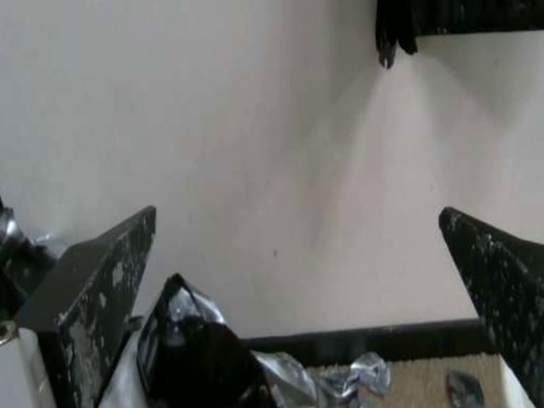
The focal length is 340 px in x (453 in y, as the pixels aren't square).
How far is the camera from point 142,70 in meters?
0.400

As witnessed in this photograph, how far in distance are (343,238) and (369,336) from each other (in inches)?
5.76

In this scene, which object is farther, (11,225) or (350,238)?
(350,238)

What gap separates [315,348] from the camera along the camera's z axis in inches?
21.65

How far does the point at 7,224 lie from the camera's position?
1.073ft

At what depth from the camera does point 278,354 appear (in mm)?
422

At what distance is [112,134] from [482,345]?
1.895 ft

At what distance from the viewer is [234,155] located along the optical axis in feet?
1.437

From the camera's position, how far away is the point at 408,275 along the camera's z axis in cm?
50.5

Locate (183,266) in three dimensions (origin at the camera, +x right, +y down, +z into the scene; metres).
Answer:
(-0.129, 0.069, 0.497)

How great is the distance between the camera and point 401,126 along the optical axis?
42.7cm

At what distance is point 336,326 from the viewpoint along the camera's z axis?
1.768 ft

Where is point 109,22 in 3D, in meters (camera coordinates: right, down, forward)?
(-0.181, -0.152, 0.381)

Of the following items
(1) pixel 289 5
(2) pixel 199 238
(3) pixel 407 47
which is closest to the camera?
(3) pixel 407 47

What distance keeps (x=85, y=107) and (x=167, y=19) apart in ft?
0.436

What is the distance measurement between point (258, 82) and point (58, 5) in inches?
9.01

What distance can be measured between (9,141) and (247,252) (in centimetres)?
32.3

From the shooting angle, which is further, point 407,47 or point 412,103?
point 412,103

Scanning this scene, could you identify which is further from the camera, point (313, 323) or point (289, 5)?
point (313, 323)

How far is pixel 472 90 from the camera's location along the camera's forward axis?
411 mm

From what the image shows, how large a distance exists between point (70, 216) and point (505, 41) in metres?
0.565

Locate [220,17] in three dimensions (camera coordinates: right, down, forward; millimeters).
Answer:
(-57, -155, 381)

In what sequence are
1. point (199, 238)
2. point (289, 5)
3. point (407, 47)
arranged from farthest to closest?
1. point (199, 238)
2. point (289, 5)
3. point (407, 47)
